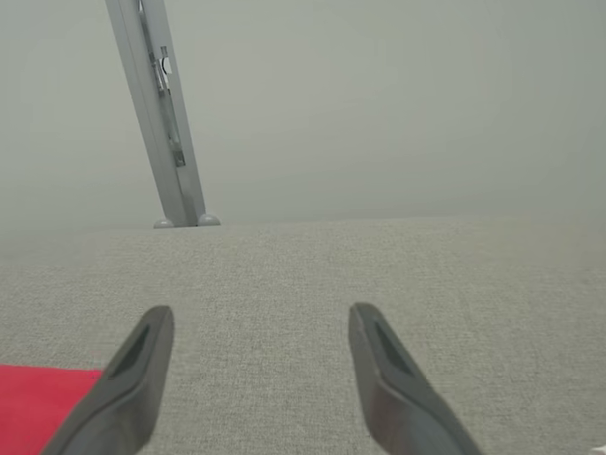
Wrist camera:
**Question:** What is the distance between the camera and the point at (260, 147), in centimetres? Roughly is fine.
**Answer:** About 70 cm

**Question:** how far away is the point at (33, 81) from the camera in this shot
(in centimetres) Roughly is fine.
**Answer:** About 66 cm

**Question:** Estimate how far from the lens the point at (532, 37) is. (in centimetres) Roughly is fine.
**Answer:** About 61 cm

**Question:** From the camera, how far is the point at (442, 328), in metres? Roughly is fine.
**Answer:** About 0.28 m

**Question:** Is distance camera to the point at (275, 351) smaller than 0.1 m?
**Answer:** No

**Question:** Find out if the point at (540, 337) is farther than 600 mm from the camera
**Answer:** No

